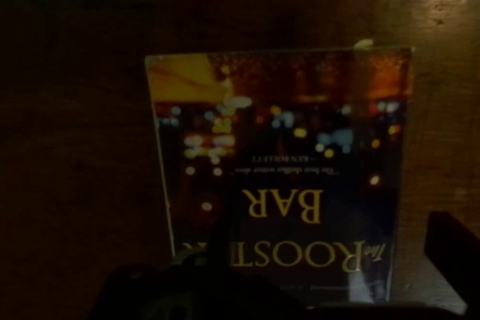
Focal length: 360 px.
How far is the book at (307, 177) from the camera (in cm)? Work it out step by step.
Physical size ≈ 10.1 cm
Endpoints: (163, 182), (400, 174)
Size in pixels = √((400 − 163)² + (182 − 174)²) = 237 px
Depth = focal length × physical size / size in pixels = 360 × 10.1 / 237 = 15.3 cm
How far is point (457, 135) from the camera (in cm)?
17.9
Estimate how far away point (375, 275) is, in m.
0.169
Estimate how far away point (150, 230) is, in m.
0.192
